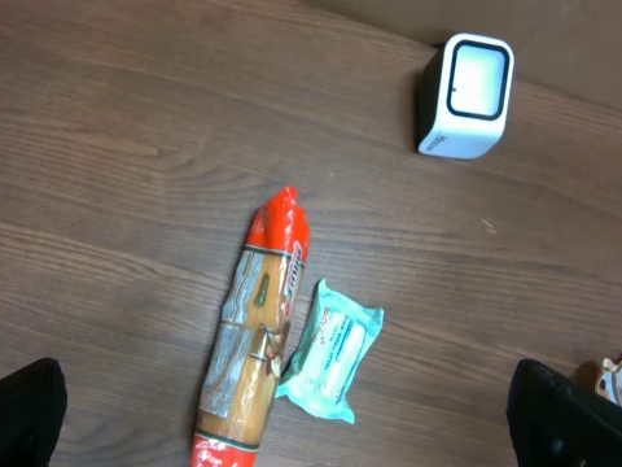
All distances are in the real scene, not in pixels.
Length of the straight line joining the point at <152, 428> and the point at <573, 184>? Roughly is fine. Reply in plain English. I get 60 centimetres.
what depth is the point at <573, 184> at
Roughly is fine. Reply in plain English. 59 centimetres or so.
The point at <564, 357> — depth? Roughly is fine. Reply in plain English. Around 53 centimetres.
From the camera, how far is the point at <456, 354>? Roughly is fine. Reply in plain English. I'd say 50 centimetres.
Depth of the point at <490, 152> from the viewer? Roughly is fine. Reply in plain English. It's roughly 57 centimetres from the lens.
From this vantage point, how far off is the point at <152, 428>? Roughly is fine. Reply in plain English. It's 40 centimetres away.
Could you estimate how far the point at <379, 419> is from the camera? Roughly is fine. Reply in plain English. 46 centimetres.
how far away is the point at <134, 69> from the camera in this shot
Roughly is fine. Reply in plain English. 47 centimetres.
